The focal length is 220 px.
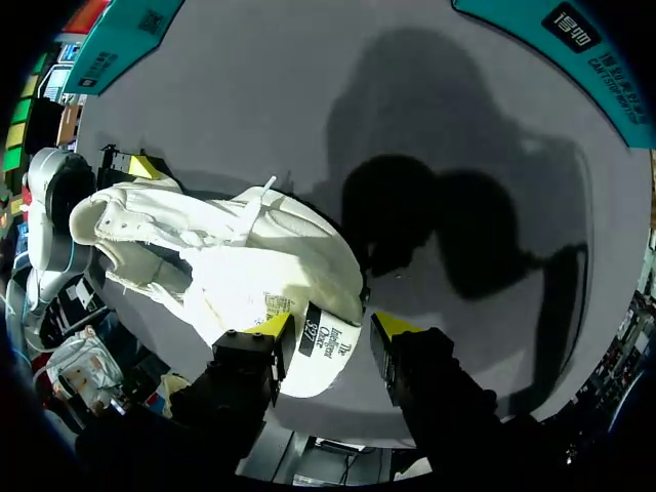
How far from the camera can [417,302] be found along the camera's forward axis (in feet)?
0.551

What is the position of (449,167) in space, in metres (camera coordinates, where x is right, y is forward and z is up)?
(0.086, 0.138, 0.050)

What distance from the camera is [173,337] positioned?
0.867ft

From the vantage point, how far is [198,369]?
10.70 inches

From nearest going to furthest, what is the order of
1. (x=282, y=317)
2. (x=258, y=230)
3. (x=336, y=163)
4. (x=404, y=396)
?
(x=404, y=396), (x=282, y=317), (x=258, y=230), (x=336, y=163)

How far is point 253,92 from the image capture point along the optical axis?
0.152 m

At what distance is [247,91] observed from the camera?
0.153m

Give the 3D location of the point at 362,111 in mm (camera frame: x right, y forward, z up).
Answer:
(22, 141, 92)

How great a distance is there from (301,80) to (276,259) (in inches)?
5.64

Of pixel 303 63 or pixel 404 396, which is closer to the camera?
pixel 404 396

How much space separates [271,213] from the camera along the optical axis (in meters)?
0.137

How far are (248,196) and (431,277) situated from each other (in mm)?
159

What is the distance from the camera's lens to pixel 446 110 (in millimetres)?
127

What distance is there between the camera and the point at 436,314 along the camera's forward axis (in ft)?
0.548

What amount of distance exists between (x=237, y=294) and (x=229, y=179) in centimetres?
11.3

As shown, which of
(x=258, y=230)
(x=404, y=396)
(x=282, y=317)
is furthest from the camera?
(x=258, y=230)

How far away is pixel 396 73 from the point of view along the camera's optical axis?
0.419ft

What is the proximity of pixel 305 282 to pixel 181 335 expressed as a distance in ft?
0.982

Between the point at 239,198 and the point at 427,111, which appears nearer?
the point at 427,111

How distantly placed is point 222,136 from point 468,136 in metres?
0.209

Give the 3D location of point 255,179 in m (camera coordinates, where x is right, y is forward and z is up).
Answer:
(-0.064, 0.170, 0.047)
